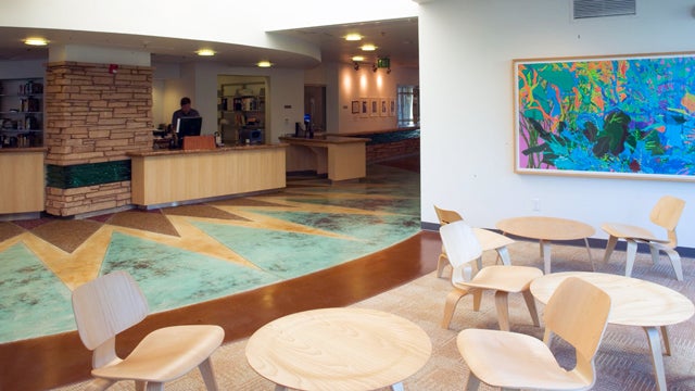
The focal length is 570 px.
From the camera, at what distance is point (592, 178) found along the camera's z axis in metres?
6.40

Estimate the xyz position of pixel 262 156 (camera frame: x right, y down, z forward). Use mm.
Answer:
(-1582, -715, 10664)

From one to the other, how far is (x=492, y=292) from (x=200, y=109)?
9239 millimetres

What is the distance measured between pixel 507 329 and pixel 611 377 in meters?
0.68

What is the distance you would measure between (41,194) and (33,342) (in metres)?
5.22

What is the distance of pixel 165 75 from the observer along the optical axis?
12719 millimetres

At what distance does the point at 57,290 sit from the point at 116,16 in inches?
153

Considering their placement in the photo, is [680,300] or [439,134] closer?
[680,300]

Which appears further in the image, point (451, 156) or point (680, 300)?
point (451, 156)

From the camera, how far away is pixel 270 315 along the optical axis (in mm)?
4488

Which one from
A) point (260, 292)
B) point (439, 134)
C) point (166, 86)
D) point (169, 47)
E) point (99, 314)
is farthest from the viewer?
point (166, 86)

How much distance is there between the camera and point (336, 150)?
11.9m

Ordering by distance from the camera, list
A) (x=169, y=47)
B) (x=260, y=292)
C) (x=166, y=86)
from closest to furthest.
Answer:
1. (x=260, y=292)
2. (x=169, y=47)
3. (x=166, y=86)

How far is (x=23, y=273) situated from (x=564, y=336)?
5.20m

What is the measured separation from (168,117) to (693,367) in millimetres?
12495

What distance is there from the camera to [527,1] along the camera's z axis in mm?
6555

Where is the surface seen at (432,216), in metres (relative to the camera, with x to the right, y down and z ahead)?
(1.11, 0.27, 7.45)

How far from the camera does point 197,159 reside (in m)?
9.61

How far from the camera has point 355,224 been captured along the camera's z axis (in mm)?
7977

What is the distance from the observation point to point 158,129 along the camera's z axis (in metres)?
13.4

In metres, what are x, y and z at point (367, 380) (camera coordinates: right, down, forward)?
(0.08, 0.72, 2.23)

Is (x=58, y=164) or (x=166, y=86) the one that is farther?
(x=166, y=86)

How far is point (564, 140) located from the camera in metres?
6.50
